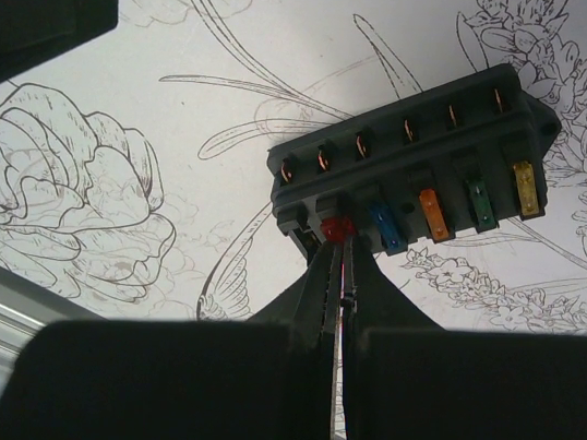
Quick check: the dark fuse box at (434,164) wider than 2.8 cm? Return a boolean.

True

How far back from the lens is the dark fuse box at (434,164) (centimetres)?

Around 13.8 cm

Please, the length of the dark fuse box at (434,164) (centimetres)?

Around 10.4 cm

